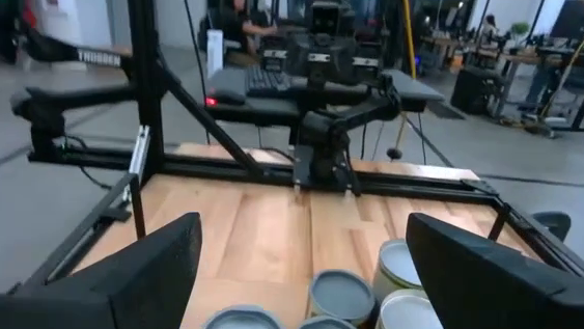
In camera coordinates, the cans at (x=342, y=295) has a depth of 1.1 ft.
Of the two, point (x=559, y=54) and point (x=330, y=224), the farther is point (x=559, y=54).
The distance from the camera to point (x=382, y=258) is 1.0 ft.
Point (x=98, y=235) has a depth from the camera of 1.7 ft.
Looking at point (x=66, y=181) and point (x=560, y=83), the one further back is point (x=560, y=83).
Seen from the camera, point (x=248, y=42) lies at a depth of 11.2 ft.
